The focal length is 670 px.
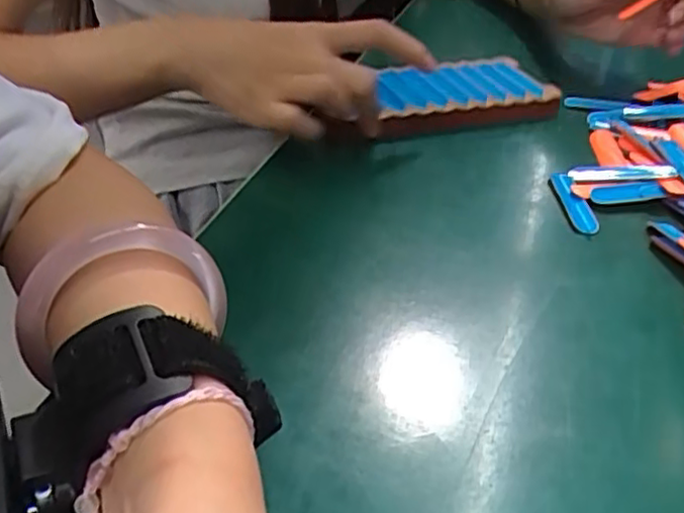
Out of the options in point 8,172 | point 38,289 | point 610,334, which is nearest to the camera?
point 38,289

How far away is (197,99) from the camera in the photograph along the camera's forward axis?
574 millimetres

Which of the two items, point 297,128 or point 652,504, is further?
point 297,128

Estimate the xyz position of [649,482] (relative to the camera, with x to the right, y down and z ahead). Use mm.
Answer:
(109, 80, 231)

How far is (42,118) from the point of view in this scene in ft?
0.895

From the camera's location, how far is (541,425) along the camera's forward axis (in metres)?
0.248

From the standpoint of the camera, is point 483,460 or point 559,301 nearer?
point 483,460

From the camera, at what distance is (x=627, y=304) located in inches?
11.95

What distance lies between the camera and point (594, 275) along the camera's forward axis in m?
0.319

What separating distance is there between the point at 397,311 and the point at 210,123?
1.118 ft

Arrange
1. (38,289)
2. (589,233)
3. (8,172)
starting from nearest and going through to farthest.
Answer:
(38,289) < (8,172) < (589,233)

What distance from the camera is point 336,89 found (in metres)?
0.365

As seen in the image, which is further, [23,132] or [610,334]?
[610,334]

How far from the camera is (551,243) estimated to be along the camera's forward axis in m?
0.340

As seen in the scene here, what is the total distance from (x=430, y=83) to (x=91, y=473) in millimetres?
326

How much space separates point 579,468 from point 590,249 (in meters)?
0.137

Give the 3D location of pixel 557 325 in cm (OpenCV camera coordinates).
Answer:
(9.6, 3.1, 29.3)

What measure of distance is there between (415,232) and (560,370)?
108 millimetres

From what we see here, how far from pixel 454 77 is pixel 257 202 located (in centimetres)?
15.8

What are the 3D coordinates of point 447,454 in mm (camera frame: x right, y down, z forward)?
(37, 70, 235)

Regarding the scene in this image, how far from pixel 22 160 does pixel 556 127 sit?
0.333m

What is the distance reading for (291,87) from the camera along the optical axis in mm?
368

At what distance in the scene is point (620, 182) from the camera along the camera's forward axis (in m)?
0.381
